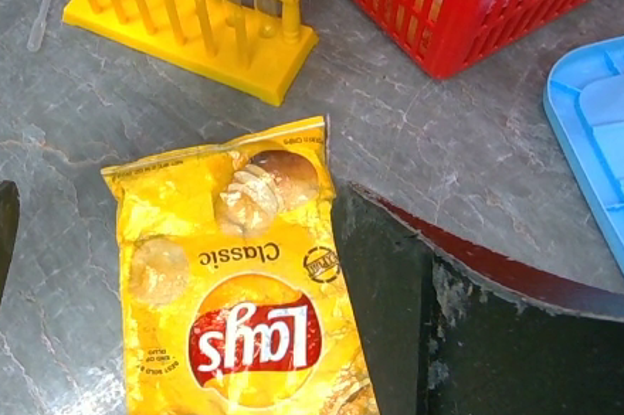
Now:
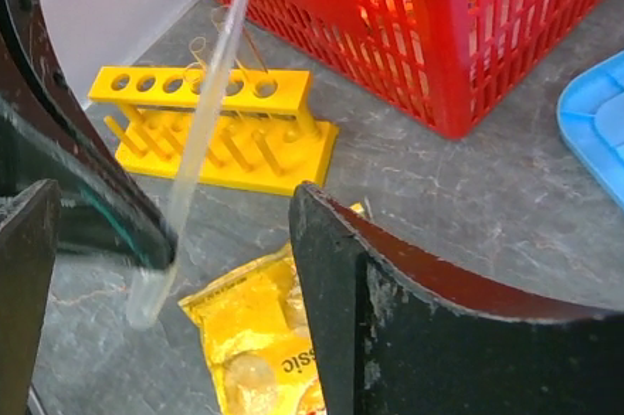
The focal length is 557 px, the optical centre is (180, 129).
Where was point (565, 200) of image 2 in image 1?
[526, 165]
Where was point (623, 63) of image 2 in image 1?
[623, 47]
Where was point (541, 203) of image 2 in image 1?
[503, 162]
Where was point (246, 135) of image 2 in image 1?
[220, 18]
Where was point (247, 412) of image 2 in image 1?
[149, 295]
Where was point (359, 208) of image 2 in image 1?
[320, 122]
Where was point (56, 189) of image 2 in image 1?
moved
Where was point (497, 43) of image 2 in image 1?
out of view
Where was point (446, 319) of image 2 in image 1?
on the gripper
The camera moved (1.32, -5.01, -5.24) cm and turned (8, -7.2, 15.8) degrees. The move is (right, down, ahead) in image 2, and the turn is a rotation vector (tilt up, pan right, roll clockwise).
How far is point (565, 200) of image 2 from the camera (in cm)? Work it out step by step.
Same point in image 1: (526, 165)
Lens distortion: small
Without the rotation = (526, 165) rotated by (-8, 7.2, -15.8) degrees = (642, 134)
Parallax in x = 642 - 565 = 77 px
Pixels from centre = 642 - 180 = 462 px
Depth = (focal length * move right - pixels from centre * move ahead) / parallax = (557 * 1.32 - 462 * (-5.24)) / 77 = (735.24 - (-2420.88)) / 77 = 3156.12 / 77 = 41.0 cm
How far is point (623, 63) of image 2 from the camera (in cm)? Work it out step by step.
Same point in image 1: (623, 47)
Lens distortion: too large to triangulate
Estimated depth ≈ 43.0 cm
